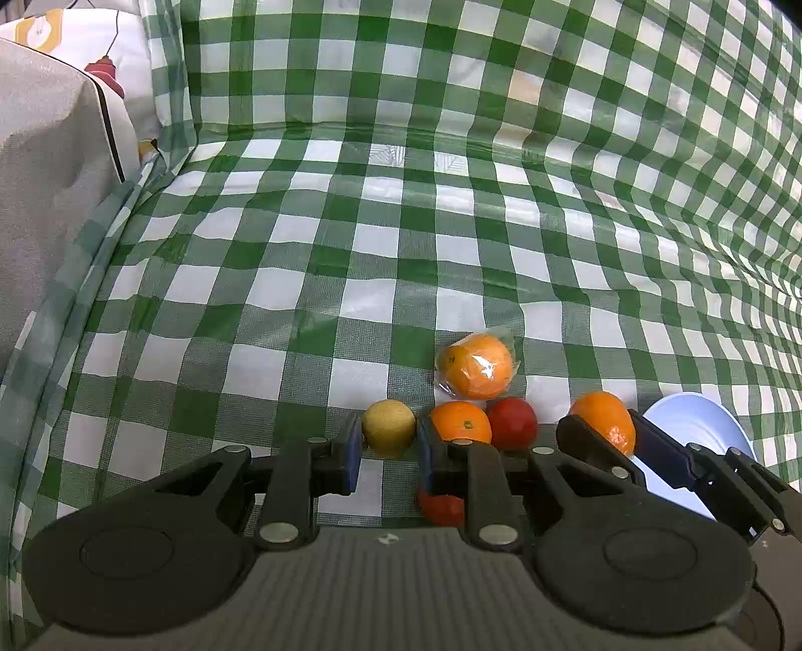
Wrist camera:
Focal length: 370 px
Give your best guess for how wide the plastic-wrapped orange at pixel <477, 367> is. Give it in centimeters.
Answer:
3.9cm.
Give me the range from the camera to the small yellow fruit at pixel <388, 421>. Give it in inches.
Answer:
5.3in.
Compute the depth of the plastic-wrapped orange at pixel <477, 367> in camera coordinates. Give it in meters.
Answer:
0.196m.
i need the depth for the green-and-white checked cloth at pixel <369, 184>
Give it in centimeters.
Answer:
29.7cm.
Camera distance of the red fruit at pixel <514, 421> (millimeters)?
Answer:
195mm.
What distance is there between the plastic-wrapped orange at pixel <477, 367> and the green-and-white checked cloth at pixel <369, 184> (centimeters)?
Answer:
18.8cm.
